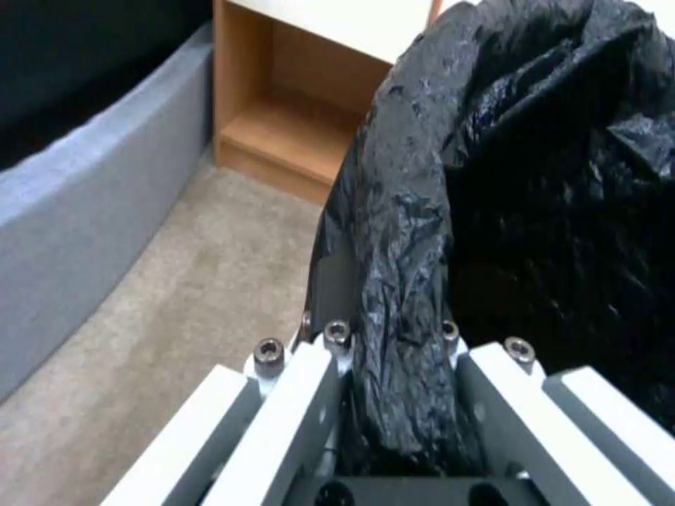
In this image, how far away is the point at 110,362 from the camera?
1.529 feet

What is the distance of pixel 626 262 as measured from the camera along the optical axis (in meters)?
0.179

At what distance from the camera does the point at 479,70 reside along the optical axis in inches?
5.77

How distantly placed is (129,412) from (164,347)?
8.1cm

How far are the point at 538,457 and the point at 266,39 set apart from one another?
0.938m

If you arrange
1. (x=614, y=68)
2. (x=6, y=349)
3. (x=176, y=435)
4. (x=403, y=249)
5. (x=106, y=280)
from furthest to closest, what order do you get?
(x=106, y=280), (x=6, y=349), (x=614, y=68), (x=403, y=249), (x=176, y=435)

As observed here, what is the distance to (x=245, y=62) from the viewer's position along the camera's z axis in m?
0.781

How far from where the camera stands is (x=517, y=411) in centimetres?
7.3

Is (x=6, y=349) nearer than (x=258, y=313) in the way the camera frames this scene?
Yes

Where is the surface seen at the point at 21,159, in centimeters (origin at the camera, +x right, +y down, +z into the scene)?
(-36.9, -8.2, 39.4)

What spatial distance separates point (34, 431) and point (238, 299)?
0.279m

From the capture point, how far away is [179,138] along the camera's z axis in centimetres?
64.6

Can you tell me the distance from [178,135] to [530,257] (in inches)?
24.58

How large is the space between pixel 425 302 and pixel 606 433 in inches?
1.72

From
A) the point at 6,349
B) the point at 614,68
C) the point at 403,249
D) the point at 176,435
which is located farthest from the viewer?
the point at 6,349

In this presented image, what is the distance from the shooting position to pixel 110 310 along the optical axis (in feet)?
1.680

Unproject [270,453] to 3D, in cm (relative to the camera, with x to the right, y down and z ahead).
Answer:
(-1.3, 2.9, 6.7)

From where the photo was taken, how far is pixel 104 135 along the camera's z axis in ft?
1.532

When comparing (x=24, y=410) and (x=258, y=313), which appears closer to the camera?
(x=24, y=410)

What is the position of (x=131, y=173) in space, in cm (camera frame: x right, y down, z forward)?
(-31.6, -9.1, 52.0)

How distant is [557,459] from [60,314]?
558mm

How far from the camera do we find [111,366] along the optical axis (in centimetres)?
46.4

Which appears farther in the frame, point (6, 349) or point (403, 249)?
point (6, 349)
